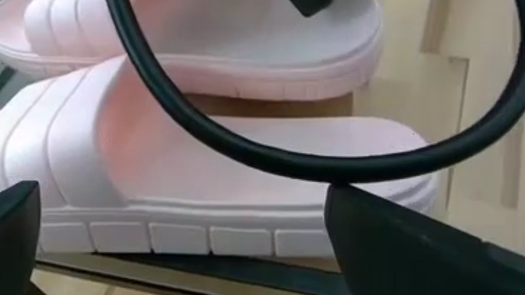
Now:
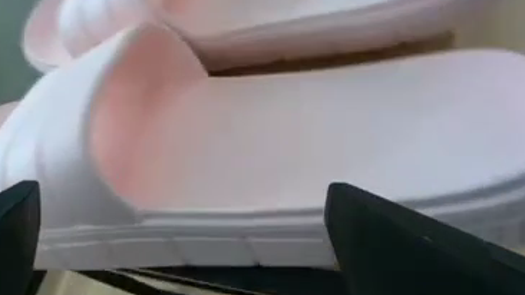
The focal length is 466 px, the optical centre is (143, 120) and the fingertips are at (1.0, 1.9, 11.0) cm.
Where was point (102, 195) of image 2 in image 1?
[101, 181]
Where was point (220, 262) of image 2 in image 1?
[178, 250]
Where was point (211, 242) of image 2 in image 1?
[180, 229]
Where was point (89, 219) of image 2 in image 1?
[82, 201]
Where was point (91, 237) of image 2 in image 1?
[78, 217]
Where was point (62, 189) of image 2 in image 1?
[66, 174]
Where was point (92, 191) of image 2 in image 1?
[93, 176]
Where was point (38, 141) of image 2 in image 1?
[45, 134]
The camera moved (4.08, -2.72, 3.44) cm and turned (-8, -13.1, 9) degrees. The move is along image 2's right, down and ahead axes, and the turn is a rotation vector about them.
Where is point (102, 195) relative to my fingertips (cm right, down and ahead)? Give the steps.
In image 1: (101, 181)
Lens distortion: small
With the camera's turn undone = (101, 181) rotated by (8, 13.1, -9) degrees = (213, 113)
Shift in x = 213 − 102 = 111 px
Pixels from centre = 213 − 143 = 70 px
Depth = (focal length × move right − pixels from centre × move ahead) ÷ shift = (466 × 4.08 − 70 × 3.44) ÷ 111 = (1901.28 − 240.8) ÷ 111 = 1660.48 ÷ 111 = 15.0 cm
Right of the camera = (x − centre x) × depth ÷ focal length = (102 − 143) × 15.0 ÷ 466 = -1.3 cm
Down from the camera = (y − centre y) × depth ÷ focal length = (195 − 120) × 15.0 ÷ 466 = 2.4 cm
From the fingertips = (right, down, depth) − fingertips = (-1.3, 2.4, 15.0) − (1.0, 1.9, 11.0) = (-2.3, 0.5, 4.0) cm
Between the fingers? no
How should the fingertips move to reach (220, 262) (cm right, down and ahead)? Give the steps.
In image 1: (178, 250)
Lens distortion: small
With the camera's turn undone = (178, 250) rotated by (8, 13.1, -9) degrees = (302, 171)
Shift in y = 171 − 262 = -91 px
Pixels from centre = 171 − 120 = 51 px
Depth = (focal length × move down − pixels from centre × move ahead) ÷ shift = (466 × (-2.72) − 51 × 3.44) ÷ (-91) = (-1267.52 − 175.44) ÷ (-91) = -1442.96 ÷ (-91) = 15.9 cm
Right of the camera = (x − centre x) × depth ÷ focal length = (220 − 143) × 15.9 ÷ 466 = 2.6 cm
Down from the camera = (y − centre y) × depth ÷ focal length = (262 − 120) × 15.9 ÷ 466 = 4.8 cm
From the fingertips = (right, down, depth) − fingertips = (2.6, 4.8, 15.9) − (1.0, 1.9, 11.0) = (1.6, 2.9, 4.9) cm
Between the fingers? no
